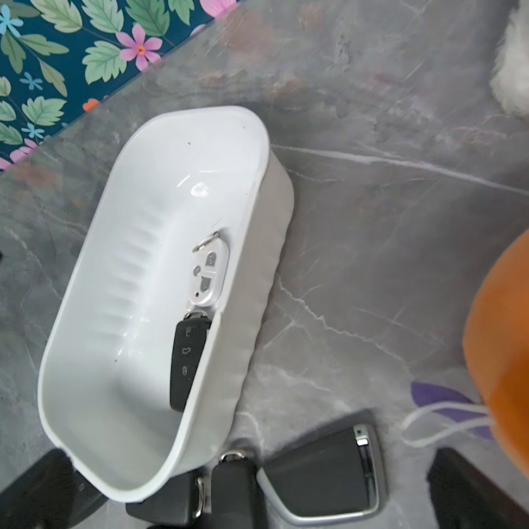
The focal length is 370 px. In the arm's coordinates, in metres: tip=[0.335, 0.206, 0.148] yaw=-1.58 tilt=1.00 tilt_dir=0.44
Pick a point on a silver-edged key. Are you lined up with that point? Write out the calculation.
Silver-edged key: pixel (328, 478)
Where the gripper would land if lowered vertically: (380, 449)
Offset right in the picture ≈ -0.028 m
Offset up in the picture ≈ -0.014 m
Picture right, in the arm's axes = (cos(yaw), sin(yaw)) = (cos(-1.58), sin(-1.58)) = (-0.009, -1.000)
Picture up, in the arm's axes = (-sin(yaw), cos(yaw)) = (1.000, -0.009)
Move = offset right × picture right + offset up × picture up = -0.028 × (-0.009, -1.000) + (-0.014) × (1.000, -0.009) = (-0.014, 0.028) m
Goal = tip + move = (0.335, 0.206) + (-0.014, 0.028) = (0.321, 0.234) m
Length of the move = √((-0.014)² + 0.028²) = 0.031 m
Lined up (within 0.02 m)? 0.031 ≥ 0.02, so no
